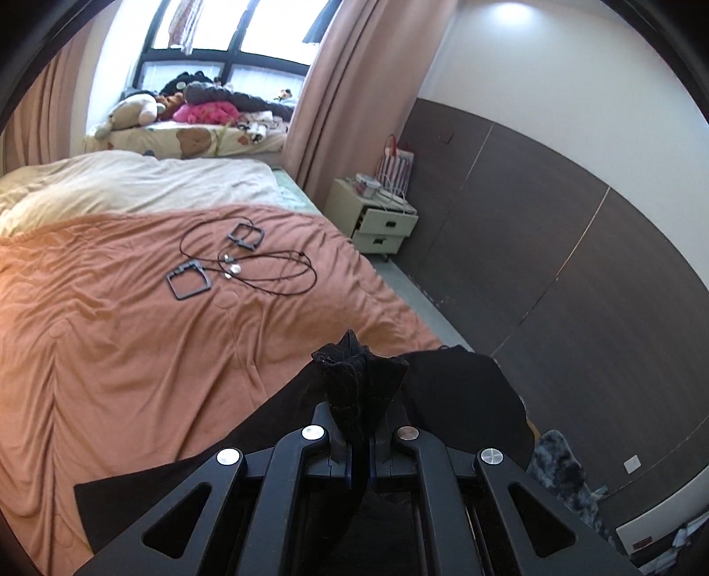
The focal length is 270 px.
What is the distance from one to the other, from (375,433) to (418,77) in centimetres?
182.3

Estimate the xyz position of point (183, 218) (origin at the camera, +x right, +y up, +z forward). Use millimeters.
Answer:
(-509, 262, 659)

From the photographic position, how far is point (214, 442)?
32.5 cm

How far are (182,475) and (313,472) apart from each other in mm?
336

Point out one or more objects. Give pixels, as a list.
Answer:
- cream duvet (111, 186)

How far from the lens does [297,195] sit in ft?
3.555

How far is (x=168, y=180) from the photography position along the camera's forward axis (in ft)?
2.576

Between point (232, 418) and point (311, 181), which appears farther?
point (311, 181)

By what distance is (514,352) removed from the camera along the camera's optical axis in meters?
1.190

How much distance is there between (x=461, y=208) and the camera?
1.317 metres

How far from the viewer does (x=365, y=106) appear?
119.8cm

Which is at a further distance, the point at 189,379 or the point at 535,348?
the point at 535,348

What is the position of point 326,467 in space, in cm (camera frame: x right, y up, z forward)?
(-0.9, -4.7, 7.0)

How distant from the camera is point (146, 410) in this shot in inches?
11.98

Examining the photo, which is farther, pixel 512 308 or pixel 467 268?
pixel 467 268

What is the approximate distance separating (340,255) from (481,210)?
2.916ft

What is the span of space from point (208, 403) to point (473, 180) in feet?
4.756

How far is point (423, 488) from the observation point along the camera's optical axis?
56 mm
